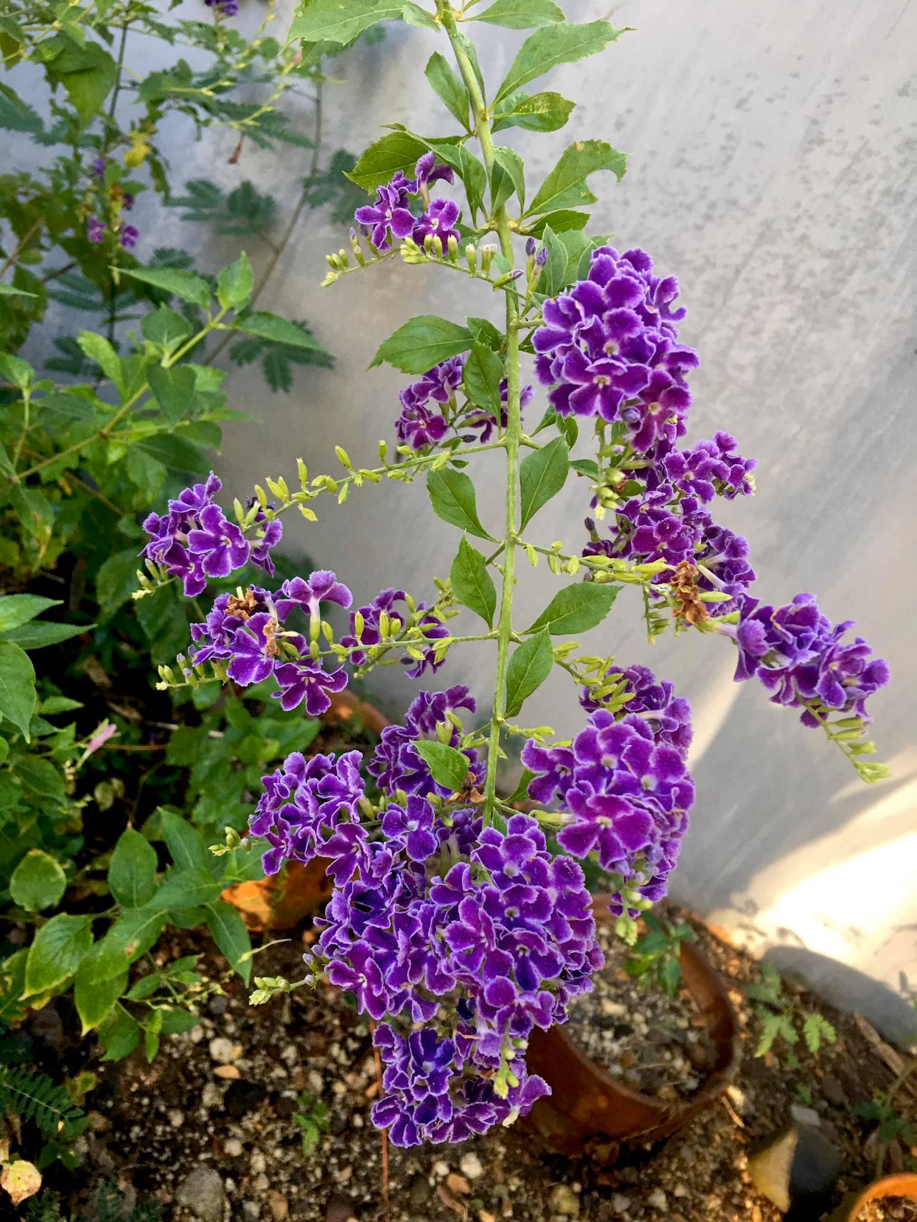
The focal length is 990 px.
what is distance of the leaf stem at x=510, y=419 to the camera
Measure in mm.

Approximately 384 mm.

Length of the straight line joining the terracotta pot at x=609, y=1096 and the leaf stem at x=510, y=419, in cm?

Approximately 48.5 cm.

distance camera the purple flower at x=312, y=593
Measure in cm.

Approximately 40.0 cm.

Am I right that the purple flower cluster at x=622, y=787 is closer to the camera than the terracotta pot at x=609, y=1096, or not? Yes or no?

Yes.

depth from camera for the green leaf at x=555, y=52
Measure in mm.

Approximately 392 mm.

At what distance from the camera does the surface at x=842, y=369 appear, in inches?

Approximately 26.5 in.

